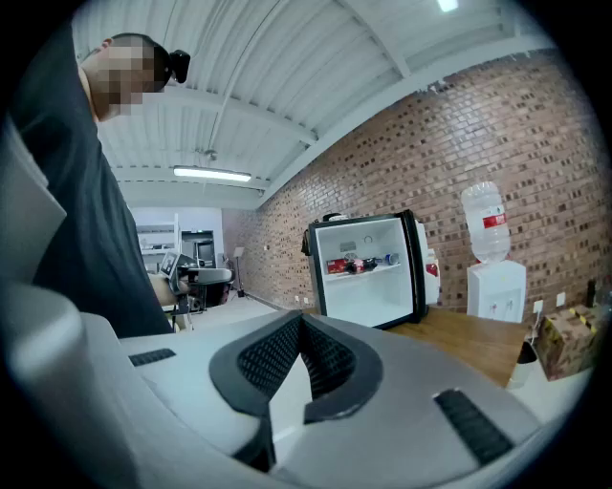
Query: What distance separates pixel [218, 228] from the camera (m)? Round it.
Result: about 5.0 meters
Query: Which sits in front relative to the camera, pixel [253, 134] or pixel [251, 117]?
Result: pixel [251, 117]
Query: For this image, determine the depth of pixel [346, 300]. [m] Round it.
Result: about 0.7 meters
